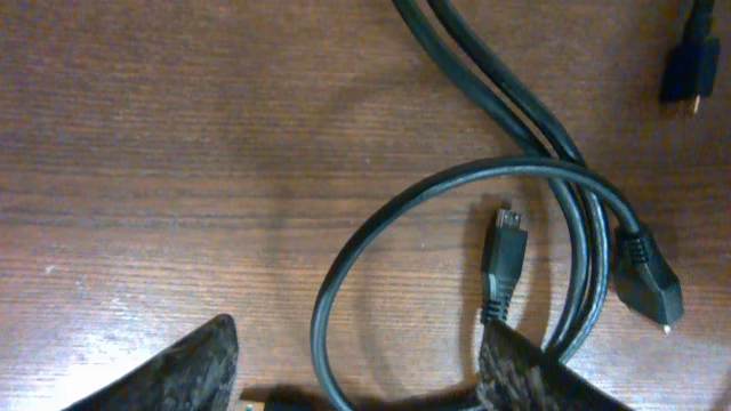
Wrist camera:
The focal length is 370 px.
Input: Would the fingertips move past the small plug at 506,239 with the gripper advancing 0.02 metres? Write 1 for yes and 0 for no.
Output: 0
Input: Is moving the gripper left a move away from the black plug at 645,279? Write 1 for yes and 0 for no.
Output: 1
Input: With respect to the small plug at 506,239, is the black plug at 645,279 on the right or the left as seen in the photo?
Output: right
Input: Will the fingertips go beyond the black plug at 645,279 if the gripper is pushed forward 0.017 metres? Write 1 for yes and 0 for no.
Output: 0
